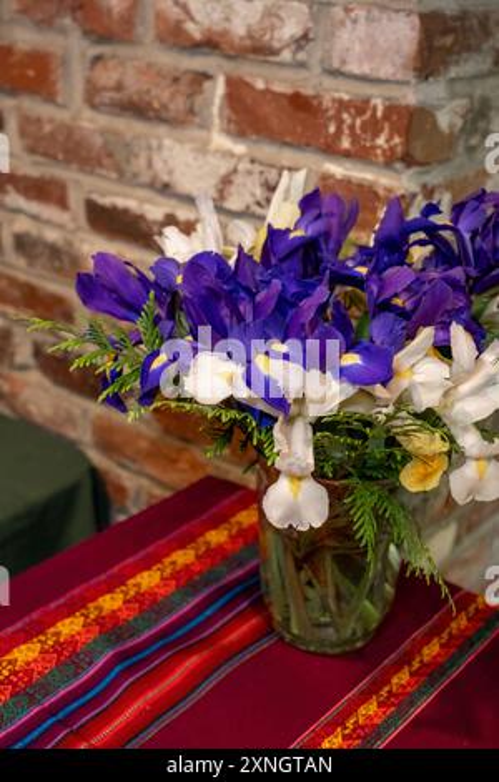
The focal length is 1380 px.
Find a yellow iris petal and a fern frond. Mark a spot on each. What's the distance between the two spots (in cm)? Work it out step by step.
Yellow iris petal: at (424, 443), depth: about 98.3 cm
Fern frond: at (363, 516), depth: about 101.4 cm
Offset across the image: about 6.9 cm
Depth offset = 101.4 - 98.3 = 3.1 cm
Total distance = sqrt(offset across the image^2 + depth offset^2) = sqrt(6.9^2 + 3.1^2) = 7.6 cm
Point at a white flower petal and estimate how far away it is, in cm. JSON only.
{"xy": [296, 503], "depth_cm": 99.3}
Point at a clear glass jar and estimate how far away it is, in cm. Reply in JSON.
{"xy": [325, 579], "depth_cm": 110.2}
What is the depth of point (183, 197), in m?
1.386
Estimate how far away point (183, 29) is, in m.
1.309
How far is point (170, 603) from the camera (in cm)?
120.3
